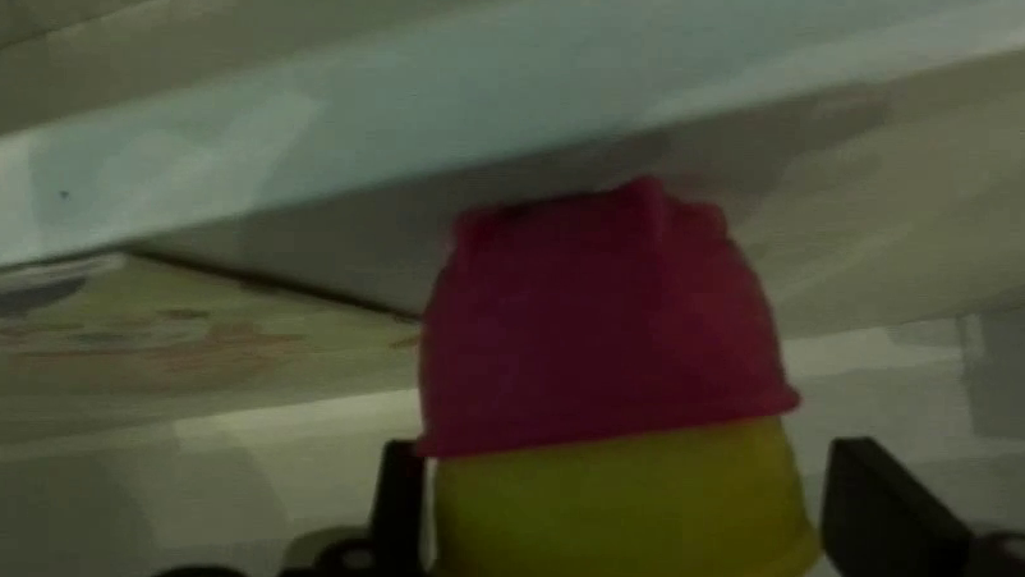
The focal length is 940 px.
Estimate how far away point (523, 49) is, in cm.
12.0
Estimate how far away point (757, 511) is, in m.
0.133
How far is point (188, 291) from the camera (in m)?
0.158
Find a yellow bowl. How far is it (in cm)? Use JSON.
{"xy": [623, 523], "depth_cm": 13.1}
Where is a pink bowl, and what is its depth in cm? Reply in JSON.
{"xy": [606, 324], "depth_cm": 13.1}
